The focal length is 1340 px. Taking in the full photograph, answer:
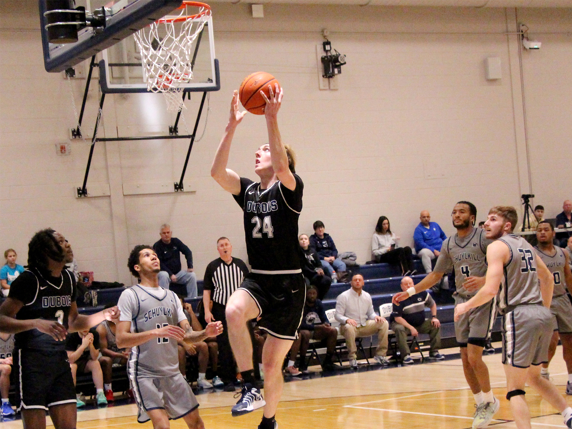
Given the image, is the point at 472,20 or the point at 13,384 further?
the point at 472,20

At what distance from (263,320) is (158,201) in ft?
50.2

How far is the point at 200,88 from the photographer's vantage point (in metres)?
17.7

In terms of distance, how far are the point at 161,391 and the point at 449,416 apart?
13.0ft

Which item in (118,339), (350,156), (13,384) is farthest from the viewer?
(350,156)

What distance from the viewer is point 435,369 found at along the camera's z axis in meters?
17.9

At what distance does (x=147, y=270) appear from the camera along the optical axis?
924 centimetres

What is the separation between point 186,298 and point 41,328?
45.2ft

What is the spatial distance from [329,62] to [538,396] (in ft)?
42.9

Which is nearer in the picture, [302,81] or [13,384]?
[13,384]

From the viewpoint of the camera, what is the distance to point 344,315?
775 inches

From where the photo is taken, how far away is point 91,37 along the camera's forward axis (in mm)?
9078

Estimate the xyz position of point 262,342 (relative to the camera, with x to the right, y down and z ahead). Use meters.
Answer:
(-0.33, 1.76, 18.39)

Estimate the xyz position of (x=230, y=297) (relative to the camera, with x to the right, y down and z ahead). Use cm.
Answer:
(-32, 48, 777)

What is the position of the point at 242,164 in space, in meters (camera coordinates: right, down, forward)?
(-0.79, -0.91, 24.20)

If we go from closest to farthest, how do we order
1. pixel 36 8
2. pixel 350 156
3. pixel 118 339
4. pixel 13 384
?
pixel 118 339 < pixel 13 384 < pixel 36 8 < pixel 350 156

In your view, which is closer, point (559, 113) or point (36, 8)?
point (36, 8)

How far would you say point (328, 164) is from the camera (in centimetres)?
2555

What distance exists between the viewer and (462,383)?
609 inches

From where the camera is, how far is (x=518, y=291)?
9.13 m

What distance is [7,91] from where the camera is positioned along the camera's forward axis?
21.5 m

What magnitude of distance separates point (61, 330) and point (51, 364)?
0.50m

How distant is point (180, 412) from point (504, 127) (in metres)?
20.5
